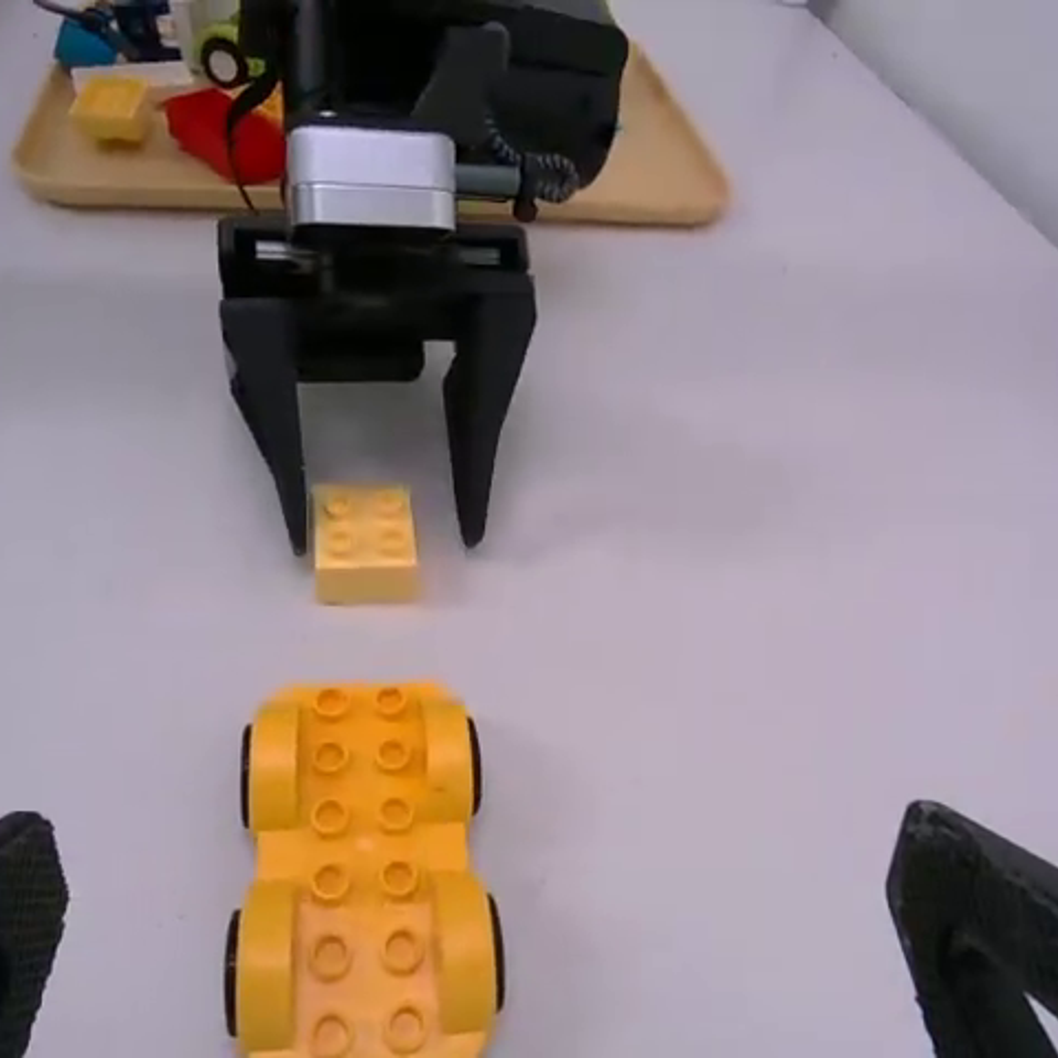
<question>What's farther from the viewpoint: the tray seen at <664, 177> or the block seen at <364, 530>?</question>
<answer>the tray</answer>
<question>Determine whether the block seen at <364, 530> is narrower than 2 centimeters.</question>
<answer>no</answer>
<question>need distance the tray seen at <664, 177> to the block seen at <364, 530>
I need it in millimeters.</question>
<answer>about 338 millimeters</answer>
